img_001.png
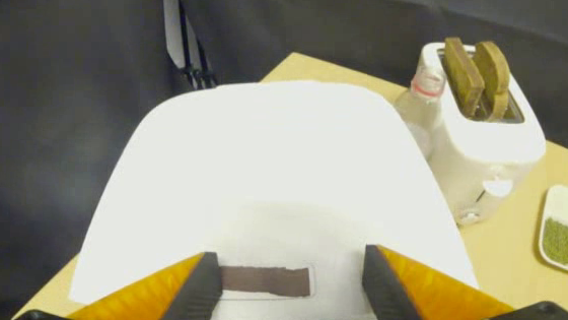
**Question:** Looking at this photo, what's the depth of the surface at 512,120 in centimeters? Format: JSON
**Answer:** {"estimate_cm": 30.3}

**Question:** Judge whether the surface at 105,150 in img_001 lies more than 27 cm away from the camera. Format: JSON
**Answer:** {"estimate": true}

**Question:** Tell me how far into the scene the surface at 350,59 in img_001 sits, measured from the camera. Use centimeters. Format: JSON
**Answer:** {"estimate_cm": 46.2}

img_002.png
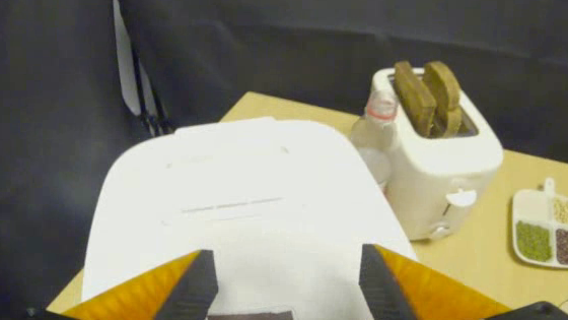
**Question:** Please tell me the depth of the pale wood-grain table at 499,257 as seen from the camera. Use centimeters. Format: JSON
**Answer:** {"estimate_cm": 37.5}

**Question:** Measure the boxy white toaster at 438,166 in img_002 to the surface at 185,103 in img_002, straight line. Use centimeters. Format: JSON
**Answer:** {"estimate_cm": 44.7}

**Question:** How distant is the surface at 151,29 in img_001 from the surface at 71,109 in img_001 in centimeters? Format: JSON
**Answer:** {"estimate_cm": 24.1}

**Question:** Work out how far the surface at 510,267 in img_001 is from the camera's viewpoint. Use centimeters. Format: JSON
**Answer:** {"estimate_cm": 34.1}

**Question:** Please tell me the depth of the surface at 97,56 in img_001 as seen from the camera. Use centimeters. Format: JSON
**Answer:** {"estimate_cm": 50.8}

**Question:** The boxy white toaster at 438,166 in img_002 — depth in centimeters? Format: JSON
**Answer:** {"estimate_cm": 30.9}

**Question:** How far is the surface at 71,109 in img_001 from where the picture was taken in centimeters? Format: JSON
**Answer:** {"estimate_cm": 52.3}

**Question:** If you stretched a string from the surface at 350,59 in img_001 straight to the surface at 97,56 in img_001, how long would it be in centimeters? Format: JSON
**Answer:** {"estimate_cm": 45.9}

